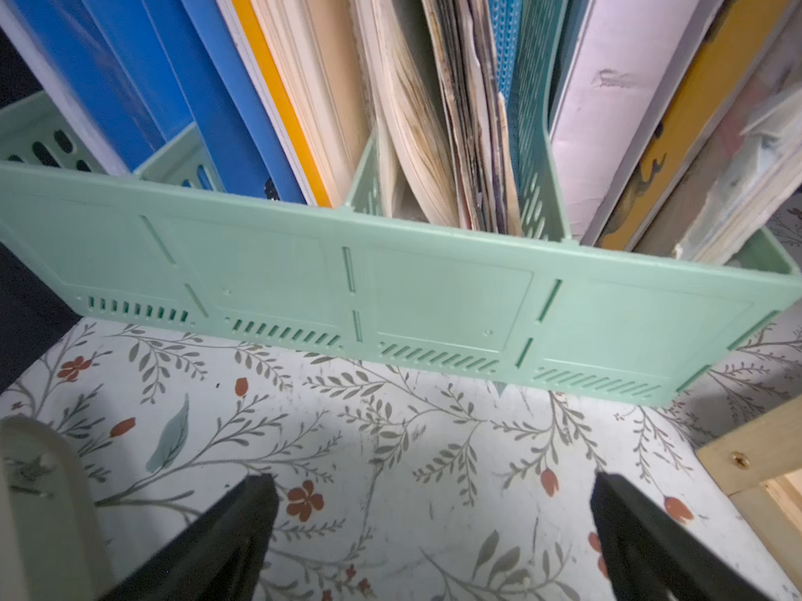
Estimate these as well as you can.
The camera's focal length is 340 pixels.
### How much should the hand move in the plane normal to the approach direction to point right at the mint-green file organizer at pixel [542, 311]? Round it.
It's 0.05 metres to the right and 0.02 metres up in the gripper's frame.

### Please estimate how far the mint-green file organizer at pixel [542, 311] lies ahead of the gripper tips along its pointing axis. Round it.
I'd say 0.06 metres.

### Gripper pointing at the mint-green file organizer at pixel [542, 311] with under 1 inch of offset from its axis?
Nope.

